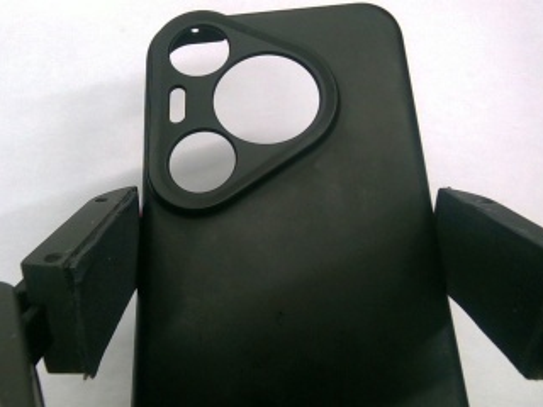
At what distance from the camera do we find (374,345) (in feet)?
0.29

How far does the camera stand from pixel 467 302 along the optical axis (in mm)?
88

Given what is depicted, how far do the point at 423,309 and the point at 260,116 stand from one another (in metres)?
0.12

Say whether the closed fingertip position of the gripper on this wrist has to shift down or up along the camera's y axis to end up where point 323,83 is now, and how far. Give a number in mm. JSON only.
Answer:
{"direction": "up", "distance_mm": 39}

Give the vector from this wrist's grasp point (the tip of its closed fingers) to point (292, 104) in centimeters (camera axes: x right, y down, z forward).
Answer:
(0.8, -5.6, 7.2)

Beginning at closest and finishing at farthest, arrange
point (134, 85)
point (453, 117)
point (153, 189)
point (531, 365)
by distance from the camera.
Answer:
point (531, 365)
point (153, 189)
point (134, 85)
point (453, 117)

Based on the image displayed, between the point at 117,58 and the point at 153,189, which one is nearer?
the point at 153,189

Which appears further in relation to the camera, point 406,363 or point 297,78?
point 297,78

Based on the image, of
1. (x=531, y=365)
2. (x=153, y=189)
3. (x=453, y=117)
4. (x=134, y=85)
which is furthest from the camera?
(x=453, y=117)

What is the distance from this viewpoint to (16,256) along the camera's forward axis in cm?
13.2

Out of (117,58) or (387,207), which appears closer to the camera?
(387,207)

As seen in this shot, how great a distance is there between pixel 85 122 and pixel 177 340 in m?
0.12

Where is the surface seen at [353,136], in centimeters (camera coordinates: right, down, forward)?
(2.2, -1.8, 10.0)

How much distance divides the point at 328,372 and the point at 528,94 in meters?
0.21

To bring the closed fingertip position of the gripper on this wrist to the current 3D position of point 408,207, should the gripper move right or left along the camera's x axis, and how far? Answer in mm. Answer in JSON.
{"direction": "right", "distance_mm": 32}

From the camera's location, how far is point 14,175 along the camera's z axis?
0.475ft

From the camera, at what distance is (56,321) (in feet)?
0.21

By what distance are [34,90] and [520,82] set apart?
259 mm

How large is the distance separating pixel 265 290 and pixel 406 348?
1.39 inches

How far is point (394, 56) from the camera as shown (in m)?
0.11

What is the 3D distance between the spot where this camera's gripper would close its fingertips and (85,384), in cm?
8.7

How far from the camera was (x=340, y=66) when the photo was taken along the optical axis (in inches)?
4.10

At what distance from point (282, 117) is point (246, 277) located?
0.11 meters

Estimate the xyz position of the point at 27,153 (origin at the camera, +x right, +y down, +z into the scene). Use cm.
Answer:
(-10.4, -2.1, 14.9)

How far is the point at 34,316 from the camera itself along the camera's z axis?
0.06 metres

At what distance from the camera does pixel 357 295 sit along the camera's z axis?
0.295 ft

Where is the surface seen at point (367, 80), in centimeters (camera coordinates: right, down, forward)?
(2.6, -3.4, 10.3)
